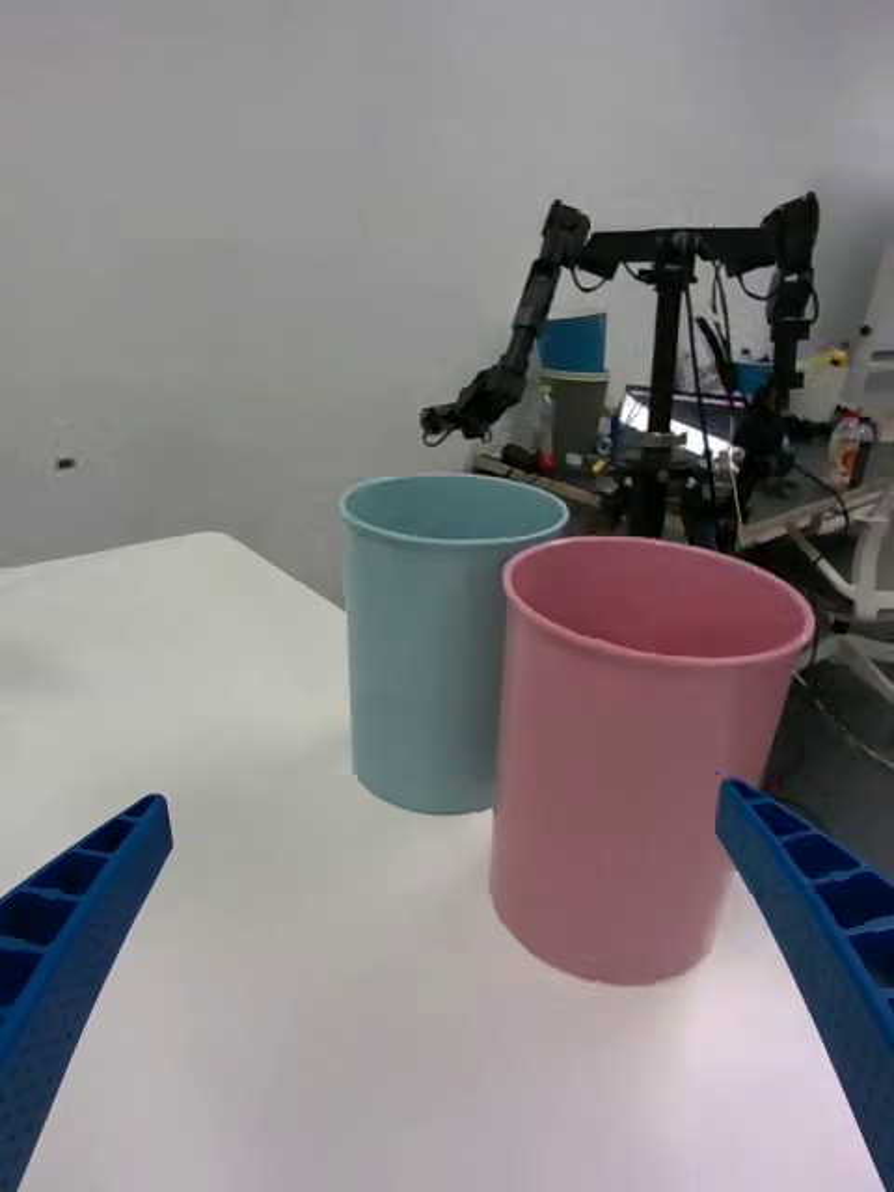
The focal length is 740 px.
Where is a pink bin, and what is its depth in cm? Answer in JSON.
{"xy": [641, 757], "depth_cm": 35.1}
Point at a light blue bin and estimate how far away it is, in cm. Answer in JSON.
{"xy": [442, 662], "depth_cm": 49.4}
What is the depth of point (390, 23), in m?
1.505
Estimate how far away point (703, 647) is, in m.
0.457
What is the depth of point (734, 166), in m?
2.398
